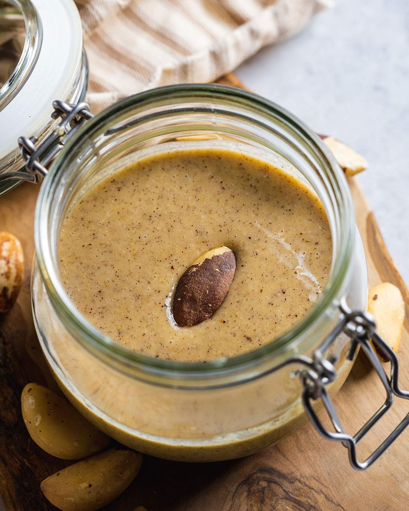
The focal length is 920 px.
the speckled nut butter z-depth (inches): 12.4
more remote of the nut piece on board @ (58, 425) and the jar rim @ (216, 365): nut piece on board
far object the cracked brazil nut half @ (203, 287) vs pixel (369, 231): pixel (369, 231)
